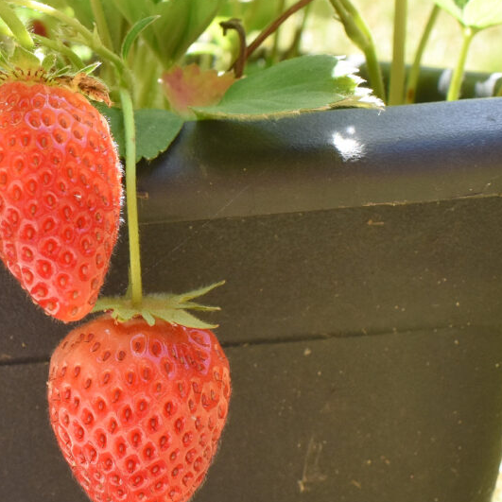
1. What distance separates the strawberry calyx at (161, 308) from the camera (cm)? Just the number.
29.6
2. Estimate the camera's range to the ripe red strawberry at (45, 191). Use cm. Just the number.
27.8
